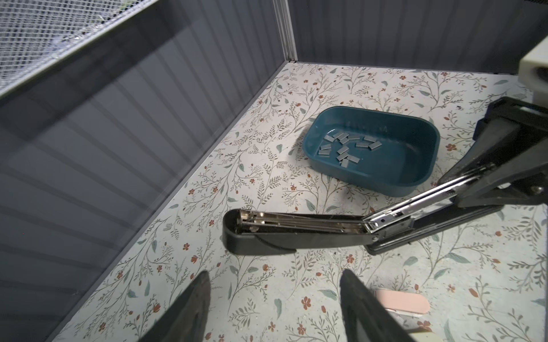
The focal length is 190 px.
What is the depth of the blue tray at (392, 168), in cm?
41.9
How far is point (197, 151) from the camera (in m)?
0.624
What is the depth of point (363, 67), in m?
0.637
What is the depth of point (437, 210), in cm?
20.3
